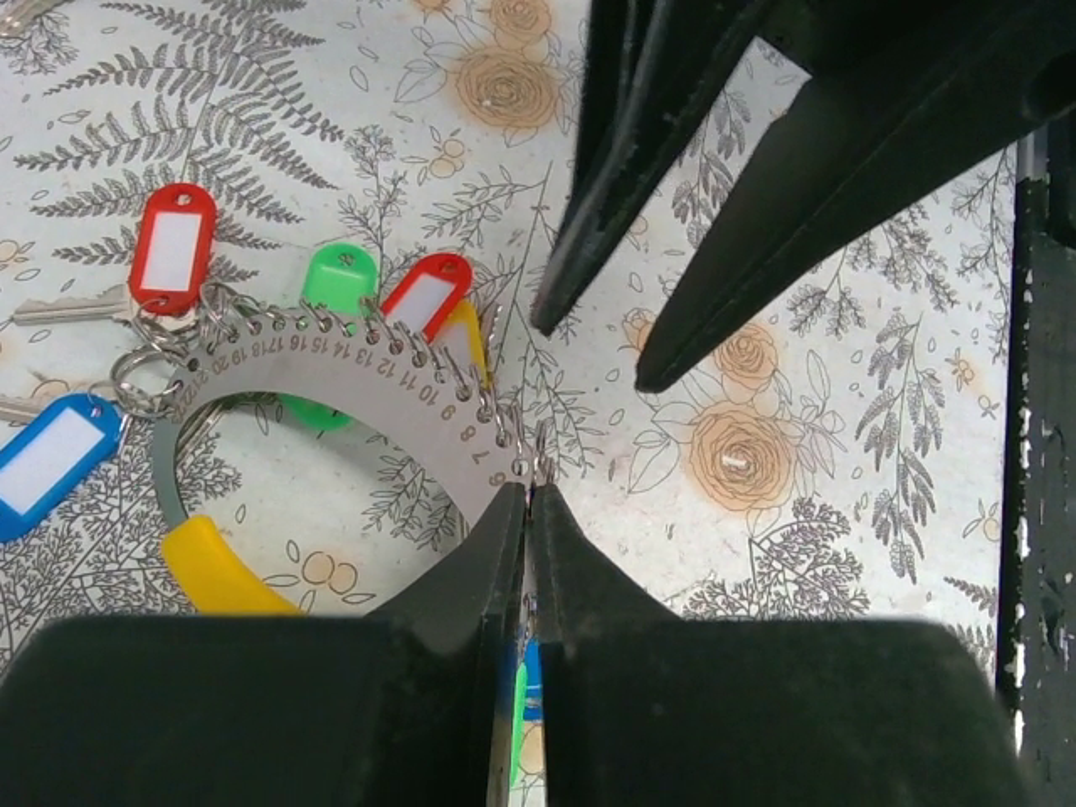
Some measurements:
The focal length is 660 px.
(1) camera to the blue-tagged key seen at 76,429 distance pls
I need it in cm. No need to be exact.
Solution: Looks like 19 cm.
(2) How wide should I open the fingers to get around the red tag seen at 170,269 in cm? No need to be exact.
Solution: Looks like 2 cm.
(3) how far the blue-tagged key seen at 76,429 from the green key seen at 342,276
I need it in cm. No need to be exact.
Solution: Somewhere around 9 cm.
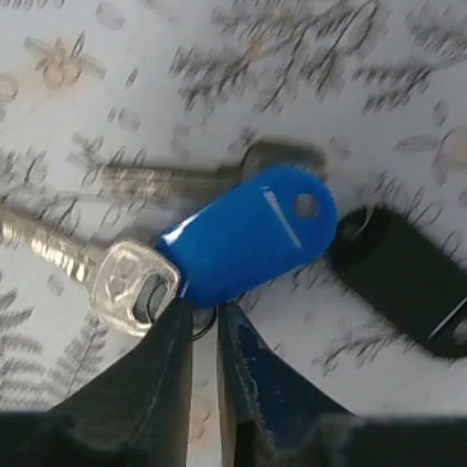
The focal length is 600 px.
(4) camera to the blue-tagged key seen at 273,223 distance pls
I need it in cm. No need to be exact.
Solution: Looks like 13 cm.
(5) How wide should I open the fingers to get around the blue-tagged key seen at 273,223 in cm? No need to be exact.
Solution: Looks like 2 cm.
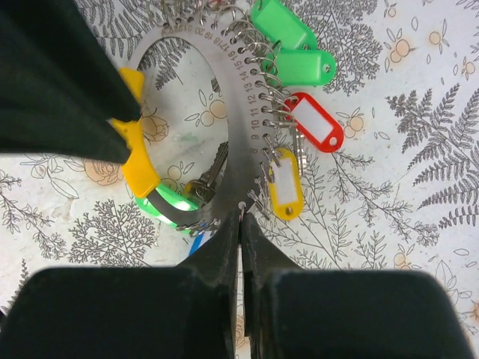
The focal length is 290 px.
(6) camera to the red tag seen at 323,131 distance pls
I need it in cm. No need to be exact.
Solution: Looks like 20 cm.
